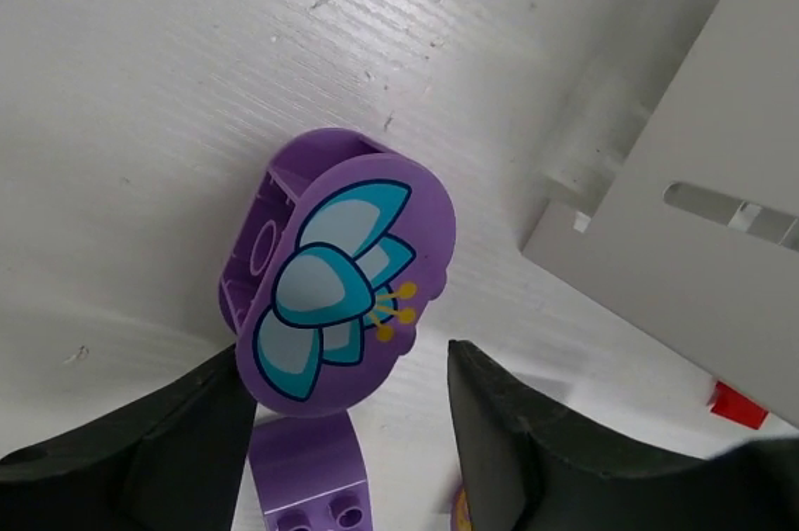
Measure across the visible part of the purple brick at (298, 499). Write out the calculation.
Actual span ≈ 3.1 cm
Endpoints: (260, 509), (368, 482)
Apparent span = √((368 - 260)² + (509 - 482)²) = 111 px
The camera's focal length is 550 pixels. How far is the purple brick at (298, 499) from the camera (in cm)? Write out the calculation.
Depth = focal length × actual span / apparent span = 550 × 3.1 / 111 = 15.4 cm
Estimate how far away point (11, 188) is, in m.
0.114
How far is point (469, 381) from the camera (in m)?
0.115
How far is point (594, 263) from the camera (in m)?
0.146
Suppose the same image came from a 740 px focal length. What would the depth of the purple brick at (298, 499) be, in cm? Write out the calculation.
Depth = focal length × actual span / apparent span = 740 × 3.1 / 111 = 20.7 cm
